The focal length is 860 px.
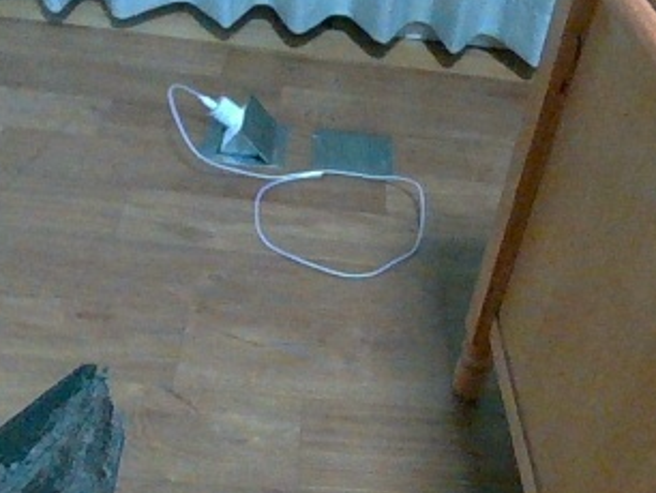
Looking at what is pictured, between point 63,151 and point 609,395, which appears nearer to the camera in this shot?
point 609,395

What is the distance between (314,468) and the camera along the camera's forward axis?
2.772ft

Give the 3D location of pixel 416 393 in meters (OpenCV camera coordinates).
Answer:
(0.098, 0.160, 0.936)

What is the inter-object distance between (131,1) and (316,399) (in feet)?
3.083

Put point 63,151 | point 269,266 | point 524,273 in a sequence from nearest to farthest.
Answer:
point 524,273
point 269,266
point 63,151

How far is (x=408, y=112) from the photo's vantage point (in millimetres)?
1457

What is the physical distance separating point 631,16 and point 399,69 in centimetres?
113.0

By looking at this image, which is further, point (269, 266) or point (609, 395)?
point (269, 266)

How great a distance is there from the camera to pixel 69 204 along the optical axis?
113.4 centimetres

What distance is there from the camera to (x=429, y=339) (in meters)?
1.008

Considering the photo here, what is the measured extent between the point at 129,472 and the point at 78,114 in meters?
0.675

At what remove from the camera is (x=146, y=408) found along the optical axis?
0.883 meters

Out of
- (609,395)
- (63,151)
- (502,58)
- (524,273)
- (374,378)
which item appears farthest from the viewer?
(502,58)

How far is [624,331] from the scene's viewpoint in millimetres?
503

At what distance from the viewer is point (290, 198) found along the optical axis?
1.208 meters

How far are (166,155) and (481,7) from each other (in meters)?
0.693

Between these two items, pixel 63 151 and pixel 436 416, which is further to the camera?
pixel 63 151

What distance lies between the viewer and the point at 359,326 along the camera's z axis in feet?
3.320

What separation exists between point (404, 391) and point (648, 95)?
0.520 metres

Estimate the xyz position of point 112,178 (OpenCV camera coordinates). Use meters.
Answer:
(-0.295, -0.093, 1.194)

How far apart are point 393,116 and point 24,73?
60.3 cm

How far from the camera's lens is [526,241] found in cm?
75.2

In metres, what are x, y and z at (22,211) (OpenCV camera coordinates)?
(-0.389, -0.046, 1.115)
